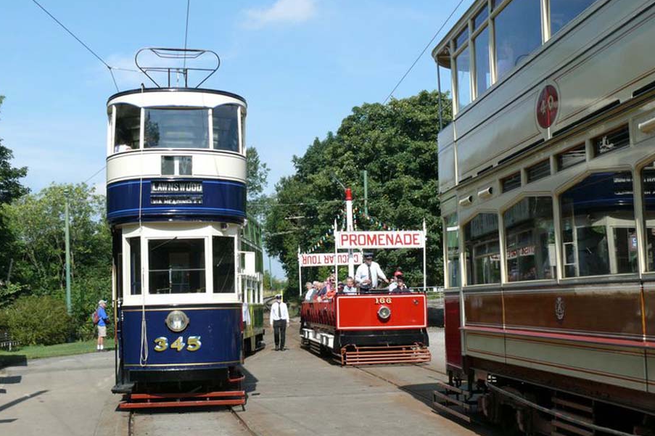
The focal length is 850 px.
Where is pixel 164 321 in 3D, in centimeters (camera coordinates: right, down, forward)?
(-233, 147, 1209)

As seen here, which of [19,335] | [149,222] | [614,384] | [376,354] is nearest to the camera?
[614,384]

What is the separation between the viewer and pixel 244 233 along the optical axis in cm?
2259

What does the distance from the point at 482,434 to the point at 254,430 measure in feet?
9.10

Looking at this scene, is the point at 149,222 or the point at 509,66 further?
the point at 149,222

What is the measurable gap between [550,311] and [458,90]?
4.22 m

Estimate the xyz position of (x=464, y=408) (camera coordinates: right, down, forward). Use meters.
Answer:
(1.69, 2.35, 10.49)

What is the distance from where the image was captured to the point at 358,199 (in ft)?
136

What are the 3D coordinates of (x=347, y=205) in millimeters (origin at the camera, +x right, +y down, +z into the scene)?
(553, -349, 23985)

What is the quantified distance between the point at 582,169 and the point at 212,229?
6.71 meters

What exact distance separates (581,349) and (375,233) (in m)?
13.6

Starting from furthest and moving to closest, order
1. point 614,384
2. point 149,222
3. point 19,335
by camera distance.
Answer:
point 19,335, point 149,222, point 614,384

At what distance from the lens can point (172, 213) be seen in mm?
12226

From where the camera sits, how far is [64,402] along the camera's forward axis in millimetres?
14169

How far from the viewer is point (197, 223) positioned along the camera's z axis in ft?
40.6

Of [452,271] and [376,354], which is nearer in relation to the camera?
[452,271]

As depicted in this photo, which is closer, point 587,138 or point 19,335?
point 587,138

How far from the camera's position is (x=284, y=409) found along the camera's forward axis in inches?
486

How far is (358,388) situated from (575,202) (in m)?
8.33

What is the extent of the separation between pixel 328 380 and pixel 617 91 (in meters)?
11.0

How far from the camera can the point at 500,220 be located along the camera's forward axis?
9.20 meters

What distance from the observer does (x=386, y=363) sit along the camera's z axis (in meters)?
19.2

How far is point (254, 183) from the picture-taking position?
3135 inches
